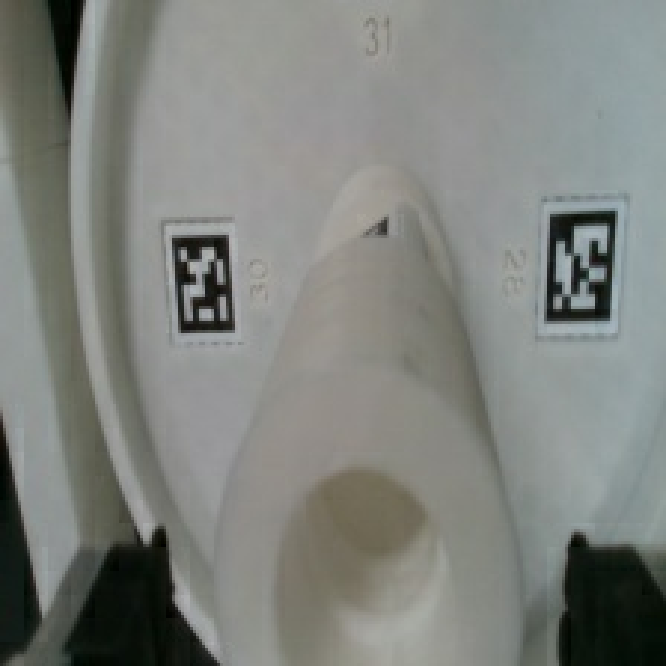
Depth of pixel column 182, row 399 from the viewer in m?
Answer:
0.179
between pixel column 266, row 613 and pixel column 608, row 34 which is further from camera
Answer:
pixel column 608, row 34
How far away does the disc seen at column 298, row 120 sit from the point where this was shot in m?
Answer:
0.154
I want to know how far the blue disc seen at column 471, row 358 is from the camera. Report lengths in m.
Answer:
Blue disc not found.
